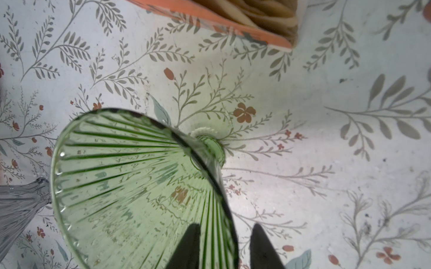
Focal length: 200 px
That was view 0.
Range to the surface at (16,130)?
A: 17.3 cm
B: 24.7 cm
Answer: B
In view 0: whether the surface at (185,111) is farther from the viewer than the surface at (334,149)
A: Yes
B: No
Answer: A
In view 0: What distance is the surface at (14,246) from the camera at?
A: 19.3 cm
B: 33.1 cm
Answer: B
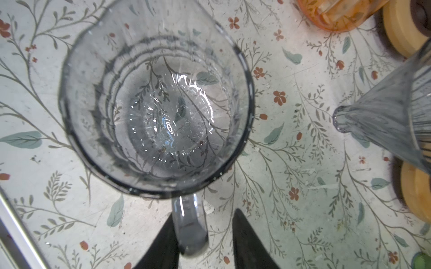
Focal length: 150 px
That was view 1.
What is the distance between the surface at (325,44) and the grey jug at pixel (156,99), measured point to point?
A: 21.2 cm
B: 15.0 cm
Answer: A
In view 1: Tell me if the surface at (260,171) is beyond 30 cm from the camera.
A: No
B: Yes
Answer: A
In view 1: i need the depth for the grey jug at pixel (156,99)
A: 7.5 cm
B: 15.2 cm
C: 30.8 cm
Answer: B
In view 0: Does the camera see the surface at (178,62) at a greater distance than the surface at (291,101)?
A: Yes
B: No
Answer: A
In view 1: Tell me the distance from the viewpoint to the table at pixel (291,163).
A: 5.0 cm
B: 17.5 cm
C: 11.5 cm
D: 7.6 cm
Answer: B
